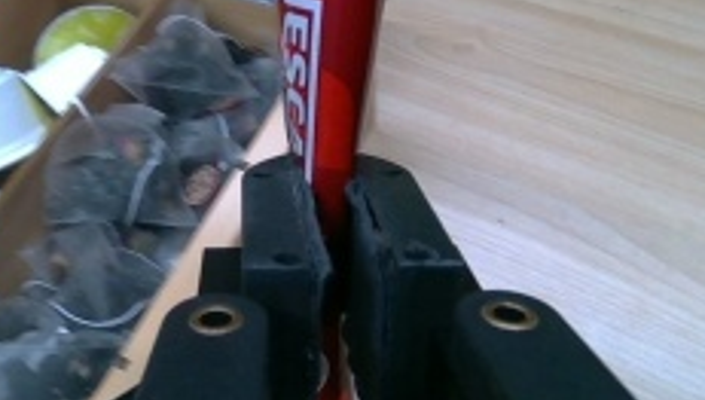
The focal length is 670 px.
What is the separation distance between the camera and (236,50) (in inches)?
9.96

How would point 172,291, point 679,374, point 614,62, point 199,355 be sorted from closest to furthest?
1. point 199,355
2. point 172,291
3. point 679,374
4. point 614,62

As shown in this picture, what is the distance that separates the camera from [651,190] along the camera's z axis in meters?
0.285

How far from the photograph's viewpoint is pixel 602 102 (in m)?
0.306

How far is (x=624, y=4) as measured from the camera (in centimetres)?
33.3

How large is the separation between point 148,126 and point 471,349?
0.573ft

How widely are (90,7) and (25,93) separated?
0.168 ft

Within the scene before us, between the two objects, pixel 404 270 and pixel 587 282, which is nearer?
pixel 404 270

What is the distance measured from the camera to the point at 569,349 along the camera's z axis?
0.226ft

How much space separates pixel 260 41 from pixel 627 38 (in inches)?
6.90

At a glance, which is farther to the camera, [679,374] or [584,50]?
[584,50]

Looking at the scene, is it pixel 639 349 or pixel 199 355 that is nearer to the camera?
pixel 199 355

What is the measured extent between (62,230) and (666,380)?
0.214 m

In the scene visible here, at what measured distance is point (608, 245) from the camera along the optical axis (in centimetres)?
27.4

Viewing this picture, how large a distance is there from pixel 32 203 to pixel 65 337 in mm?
50

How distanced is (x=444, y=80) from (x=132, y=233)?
0.165m

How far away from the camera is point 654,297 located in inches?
10.38

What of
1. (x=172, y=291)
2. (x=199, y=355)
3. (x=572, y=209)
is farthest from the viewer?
(x=572, y=209)

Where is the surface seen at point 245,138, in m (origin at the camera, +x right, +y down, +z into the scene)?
(-0.038, -0.022, 0.231)

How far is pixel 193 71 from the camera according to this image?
0.767 ft

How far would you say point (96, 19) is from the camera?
10.39 inches

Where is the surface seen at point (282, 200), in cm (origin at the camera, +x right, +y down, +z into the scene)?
(-1.0, 0.0, 9.0)

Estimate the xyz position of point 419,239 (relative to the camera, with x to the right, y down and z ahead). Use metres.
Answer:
(0.008, 0.005, 0.082)
